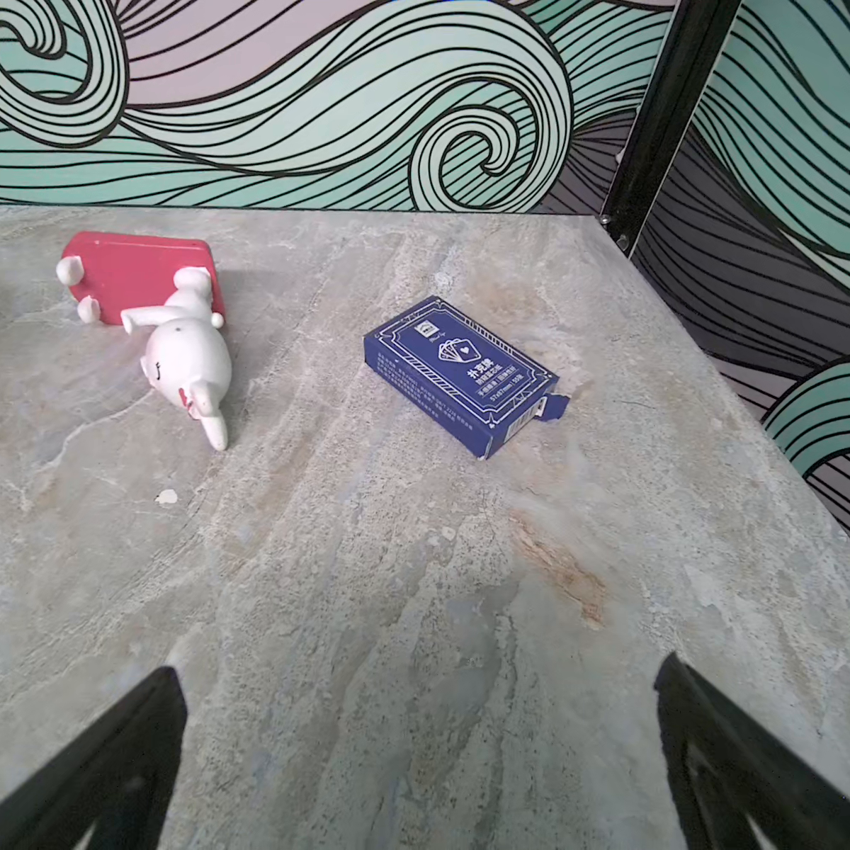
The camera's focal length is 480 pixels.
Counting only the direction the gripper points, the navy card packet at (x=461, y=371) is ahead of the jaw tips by 179 mm.
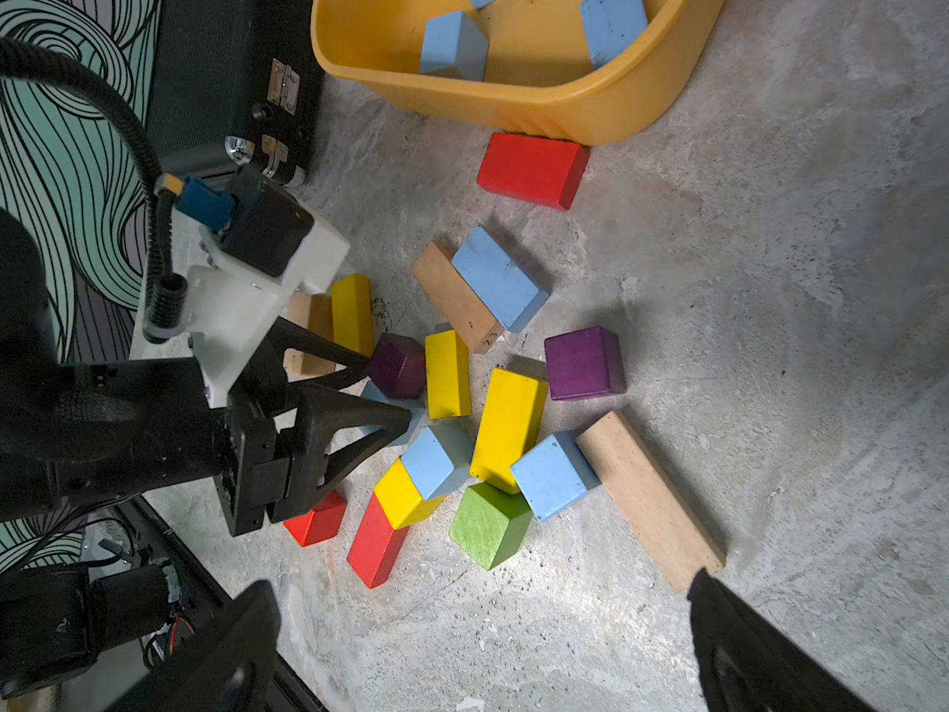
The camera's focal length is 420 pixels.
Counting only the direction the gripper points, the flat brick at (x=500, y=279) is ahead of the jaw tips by 173 mm.
